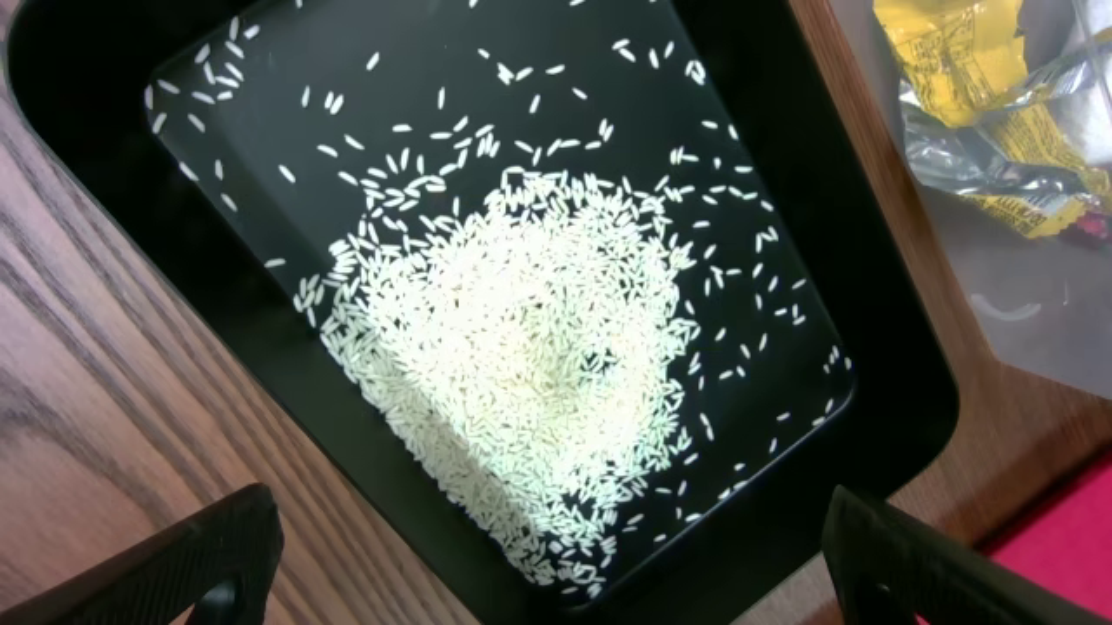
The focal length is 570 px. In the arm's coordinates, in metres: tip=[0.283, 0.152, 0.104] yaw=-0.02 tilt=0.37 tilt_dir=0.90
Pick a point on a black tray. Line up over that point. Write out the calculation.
Black tray: at (87, 51)
Where the gripper would land: (482, 357)
Offset right in the picture ~ -0.103 m
Offset up in the picture ~ 0.090 m
Picture right, in the arm's axes = (cos(yaw), sin(yaw)) = (cos(-0.02), sin(-0.02)) = (1.000, -0.020)
Picture up, in the arm's axes = (-sin(yaw), cos(yaw)) = (0.020, 1.000)
Move = offset right * picture right + offset up * picture up = -0.103 * (1.000, -0.020) + 0.090 * (0.020, 1.000) = (-0.101, 0.092) m
New position = tip + move = (0.283, 0.152) + (-0.101, 0.092) = (0.182, 0.244) m
Distance to move = sqrt((-0.101)**2 + 0.092**2) = 0.137 m
Lined up already (within 0.02 m)? 0.137 >= 0.02, so no
